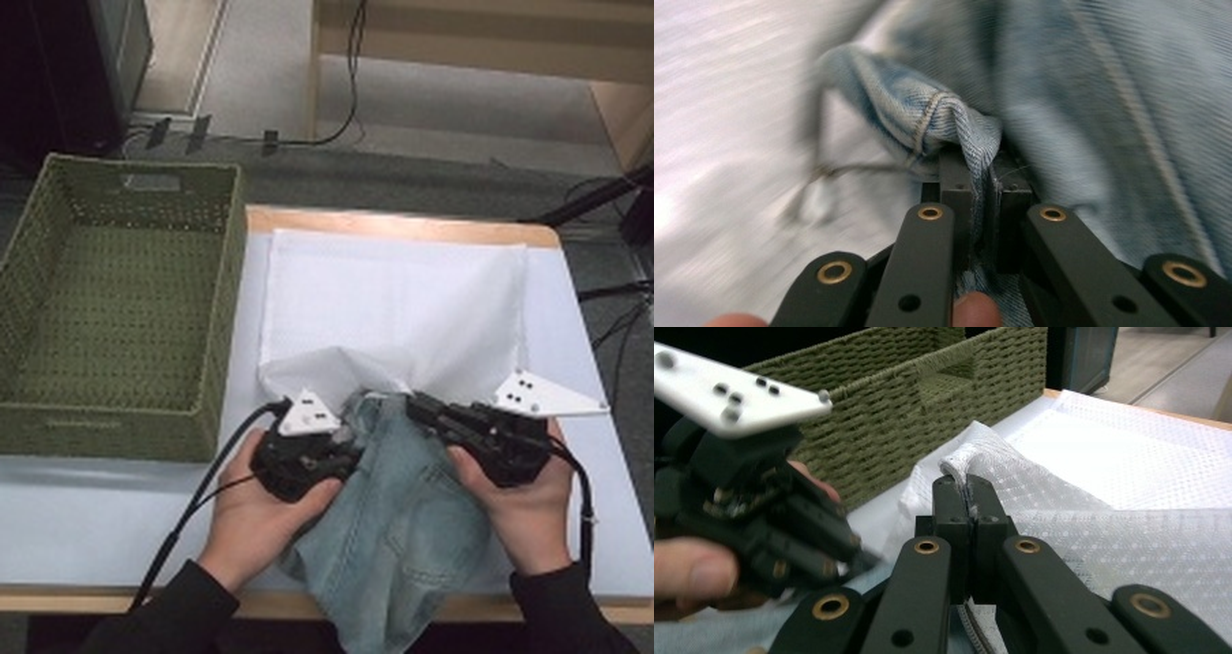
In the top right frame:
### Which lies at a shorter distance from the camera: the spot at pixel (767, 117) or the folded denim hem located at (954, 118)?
The folded denim hem located at (954, 118) is closer.

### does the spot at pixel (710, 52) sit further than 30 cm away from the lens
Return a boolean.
false

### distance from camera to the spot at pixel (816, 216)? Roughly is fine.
It's roughly 14 cm from the lens.

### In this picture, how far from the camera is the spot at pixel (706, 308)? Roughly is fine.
I'd estimate 11 cm.

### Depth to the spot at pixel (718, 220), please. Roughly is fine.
About 13 cm from the camera.

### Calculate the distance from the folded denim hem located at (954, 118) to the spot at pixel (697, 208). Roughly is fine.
My estimate is 12 cm.

